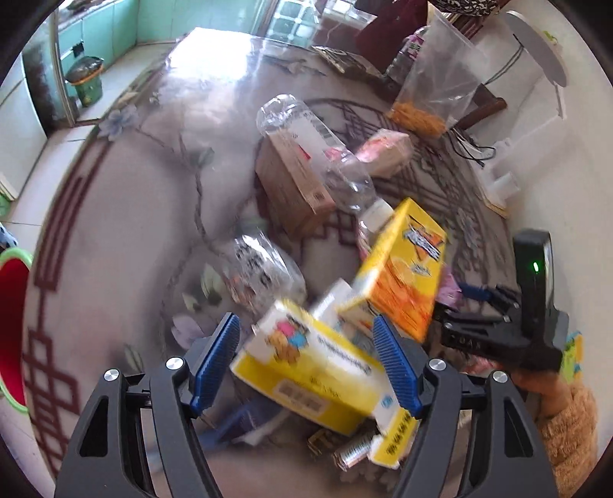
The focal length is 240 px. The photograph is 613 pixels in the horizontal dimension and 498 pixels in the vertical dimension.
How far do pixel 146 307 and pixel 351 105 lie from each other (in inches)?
16.64

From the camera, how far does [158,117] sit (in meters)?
0.208

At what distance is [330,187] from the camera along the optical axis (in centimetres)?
21.3

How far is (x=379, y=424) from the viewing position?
0.428ft

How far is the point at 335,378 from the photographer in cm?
13.9

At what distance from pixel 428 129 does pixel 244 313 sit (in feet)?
1.565

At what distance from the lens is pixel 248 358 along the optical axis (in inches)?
6.19

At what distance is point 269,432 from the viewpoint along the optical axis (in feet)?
0.508

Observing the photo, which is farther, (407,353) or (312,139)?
(312,139)

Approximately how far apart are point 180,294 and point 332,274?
0.139 m

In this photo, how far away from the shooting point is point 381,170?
24.0 centimetres

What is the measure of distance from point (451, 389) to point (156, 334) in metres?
0.191

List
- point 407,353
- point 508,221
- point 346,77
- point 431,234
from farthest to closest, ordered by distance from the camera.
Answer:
1. point 508,221
2. point 346,77
3. point 431,234
4. point 407,353

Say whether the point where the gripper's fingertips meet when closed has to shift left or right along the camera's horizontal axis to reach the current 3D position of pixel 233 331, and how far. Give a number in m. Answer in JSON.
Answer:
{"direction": "left", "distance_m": 0.036}

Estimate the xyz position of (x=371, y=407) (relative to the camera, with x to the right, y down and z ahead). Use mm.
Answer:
(45, 104, 136)

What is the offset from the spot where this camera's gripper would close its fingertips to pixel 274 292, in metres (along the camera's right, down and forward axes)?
(-0.021, -0.012, 0.024)

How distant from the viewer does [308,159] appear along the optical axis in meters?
0.196

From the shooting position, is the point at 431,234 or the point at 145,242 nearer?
the point at 145,242

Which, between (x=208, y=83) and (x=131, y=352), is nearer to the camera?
(x=131, y=352)

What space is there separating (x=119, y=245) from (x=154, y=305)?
0.065 m

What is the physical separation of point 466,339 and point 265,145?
239mm

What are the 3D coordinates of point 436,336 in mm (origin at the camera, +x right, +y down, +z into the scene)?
(158, 97, 247)

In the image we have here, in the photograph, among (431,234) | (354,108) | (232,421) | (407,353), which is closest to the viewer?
(407,353)

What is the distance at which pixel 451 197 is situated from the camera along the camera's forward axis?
0.369 m

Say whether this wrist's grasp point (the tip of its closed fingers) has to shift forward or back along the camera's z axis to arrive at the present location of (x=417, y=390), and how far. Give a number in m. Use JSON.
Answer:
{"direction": "back", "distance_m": 0.066}

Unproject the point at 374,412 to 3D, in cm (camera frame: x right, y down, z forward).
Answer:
(4.7, 10.8, 13.4)

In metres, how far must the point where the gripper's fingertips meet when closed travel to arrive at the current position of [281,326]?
0.021
